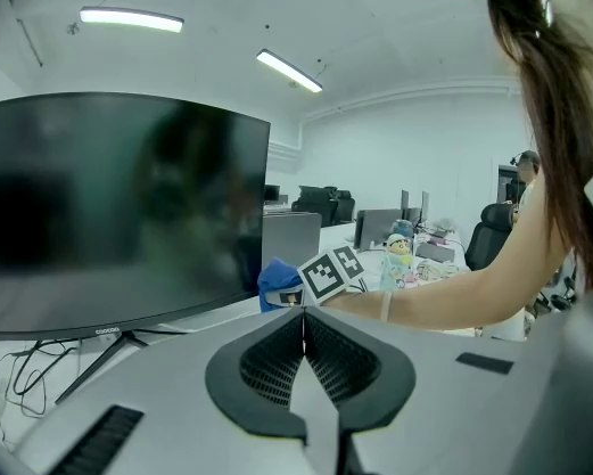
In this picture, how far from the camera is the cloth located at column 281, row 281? It's about 33.0 cm away.
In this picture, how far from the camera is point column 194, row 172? It's about 23.1 cm away.
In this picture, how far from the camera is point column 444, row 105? It's about 167.5 cm away.
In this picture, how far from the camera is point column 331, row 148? It's about 319.7 cm away.
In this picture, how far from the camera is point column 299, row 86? It's about 240.7 cm away.
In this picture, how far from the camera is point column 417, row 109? It's about 199.1 cm away.
